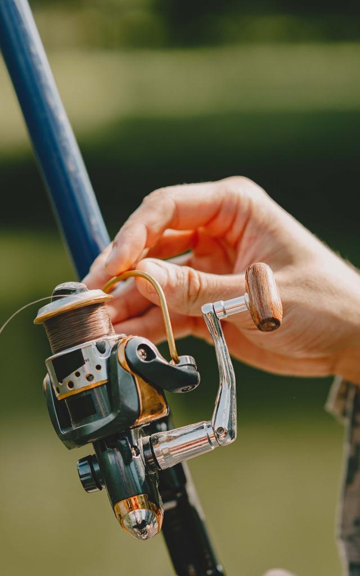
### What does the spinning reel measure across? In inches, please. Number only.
4

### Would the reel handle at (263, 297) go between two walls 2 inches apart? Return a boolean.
true

